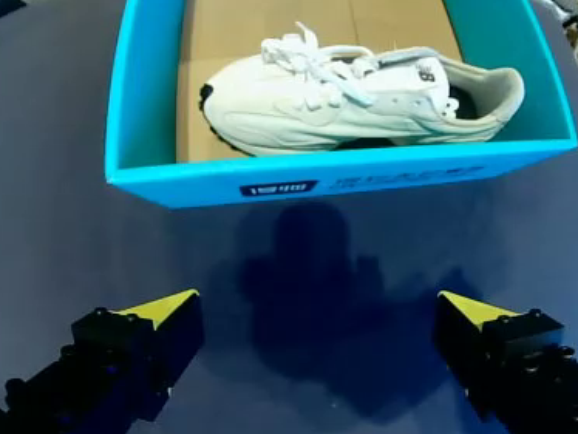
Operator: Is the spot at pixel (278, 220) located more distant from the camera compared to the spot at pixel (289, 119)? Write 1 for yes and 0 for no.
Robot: 1
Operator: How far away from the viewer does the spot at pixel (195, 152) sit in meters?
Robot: 0.312
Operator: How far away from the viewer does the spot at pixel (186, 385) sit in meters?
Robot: 0.299
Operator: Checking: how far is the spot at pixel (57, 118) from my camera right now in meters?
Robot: 0.306
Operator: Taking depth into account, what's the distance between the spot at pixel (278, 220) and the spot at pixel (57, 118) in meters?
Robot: 0.293
